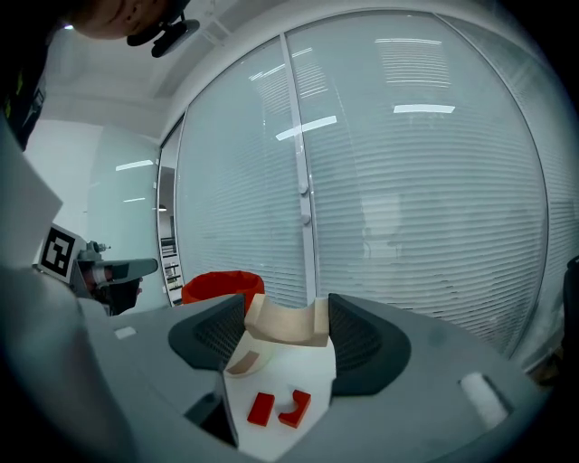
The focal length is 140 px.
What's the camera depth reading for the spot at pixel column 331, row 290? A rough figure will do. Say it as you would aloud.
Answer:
four hundred twenty-four millimetres
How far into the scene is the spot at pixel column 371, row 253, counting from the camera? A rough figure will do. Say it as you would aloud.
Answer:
three hundred sixty-five millimetres
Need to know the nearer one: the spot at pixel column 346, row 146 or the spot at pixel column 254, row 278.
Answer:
the spot at pixel column 254, row 278
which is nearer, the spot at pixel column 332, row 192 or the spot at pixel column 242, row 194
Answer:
the spot at pixel column 332, row 192
